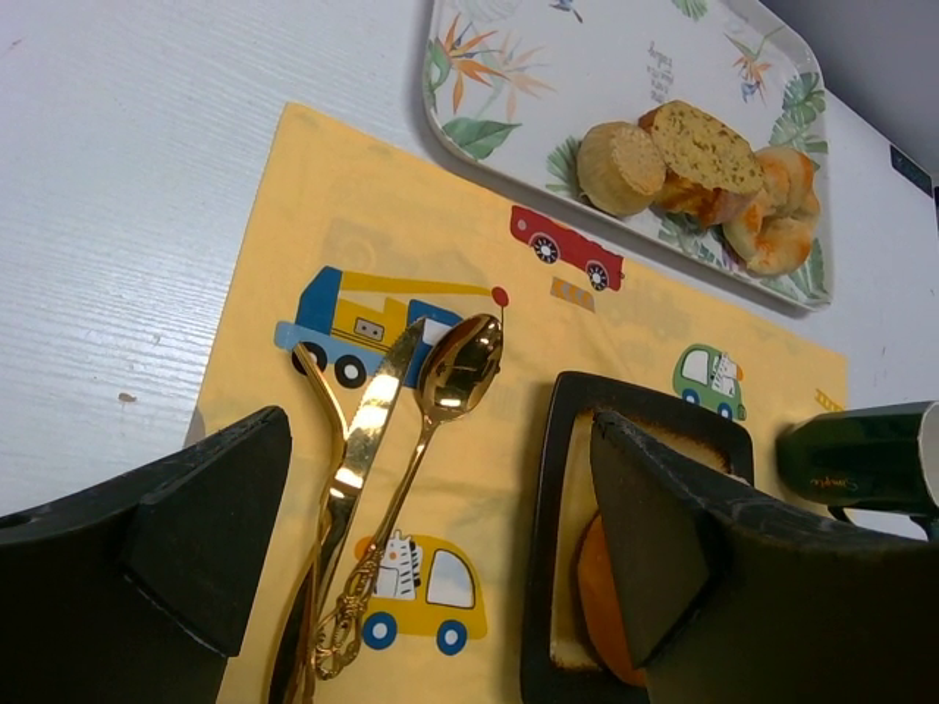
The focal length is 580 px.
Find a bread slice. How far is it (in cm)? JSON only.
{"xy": [715, 172], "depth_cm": 43.8}
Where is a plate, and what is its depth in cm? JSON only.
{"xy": [523, 77], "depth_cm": 40.7}
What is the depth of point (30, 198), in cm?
25.3
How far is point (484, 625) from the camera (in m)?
0.327
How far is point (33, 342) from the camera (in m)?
0.245
